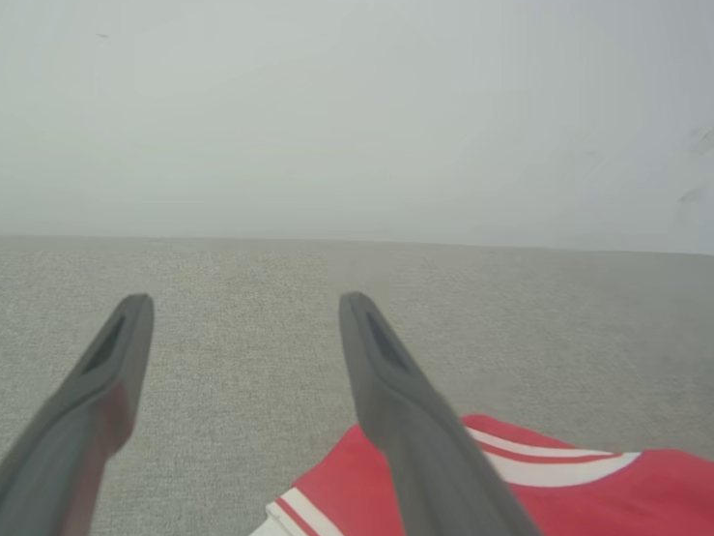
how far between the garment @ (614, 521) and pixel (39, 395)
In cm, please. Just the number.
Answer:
29.0
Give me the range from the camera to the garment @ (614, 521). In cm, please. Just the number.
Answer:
22.6
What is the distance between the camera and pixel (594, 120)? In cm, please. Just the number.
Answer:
69.2
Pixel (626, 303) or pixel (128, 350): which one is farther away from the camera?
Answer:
pixel (626, 303)
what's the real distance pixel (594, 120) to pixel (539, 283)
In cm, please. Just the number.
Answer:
34.1
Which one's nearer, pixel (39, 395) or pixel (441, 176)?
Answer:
pixel (39, 395)
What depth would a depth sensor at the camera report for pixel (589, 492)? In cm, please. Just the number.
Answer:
23.7
